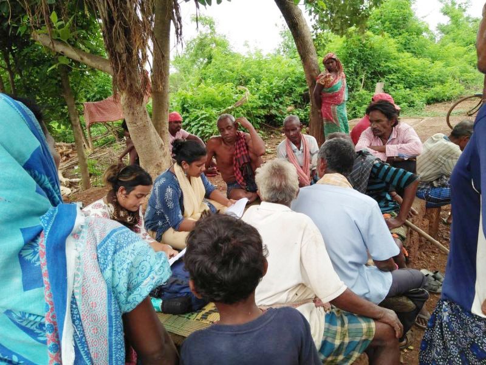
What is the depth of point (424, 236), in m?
3.080
